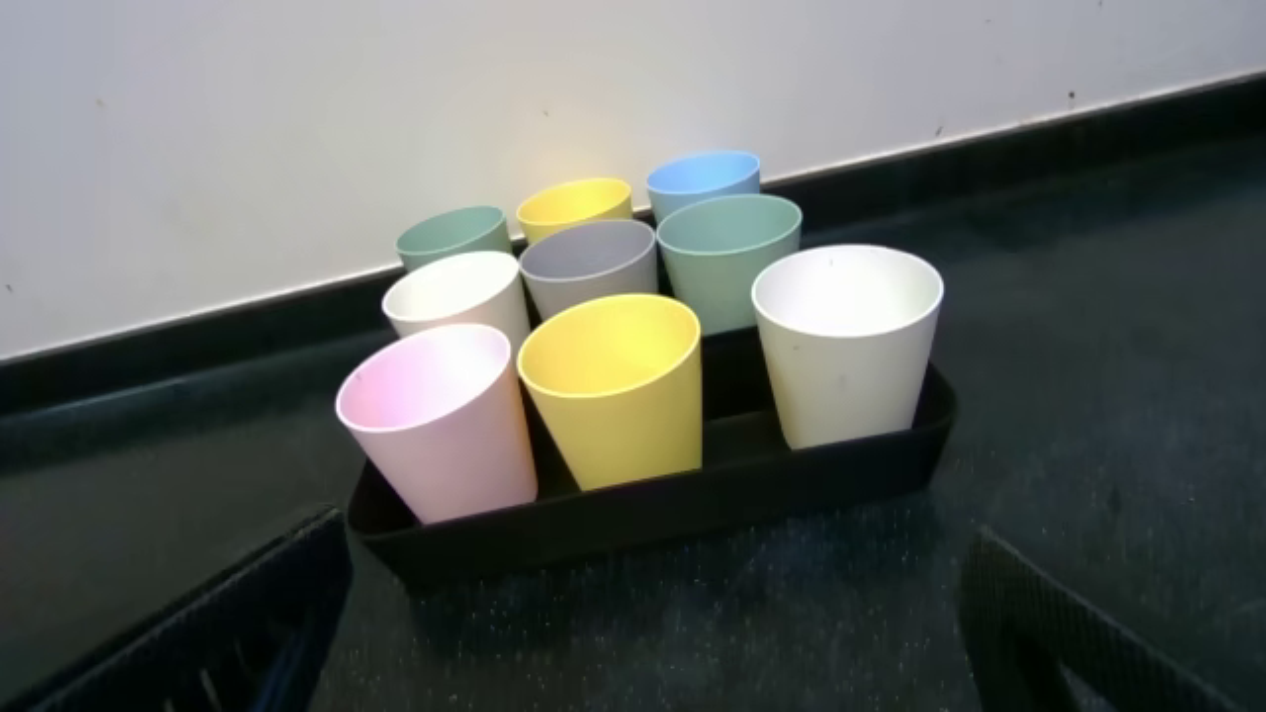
From the viewpoint of this photo, the yellow cup seen at <608, 356> is 30.5 centimeters away.
From the viewpoint of this photo, the shallow black tray seen at <758, 481> is 26.8 centimeters away.
From the viewpoint of this photo, the white cup seen at <845, 297> is 29.5 centimeters away.
Measured across, the yellow cup seen at <608, 356> comes to 6.6 centimeters.
The white cup seen at <845, 297> is roughly 6.6 centimeters across.
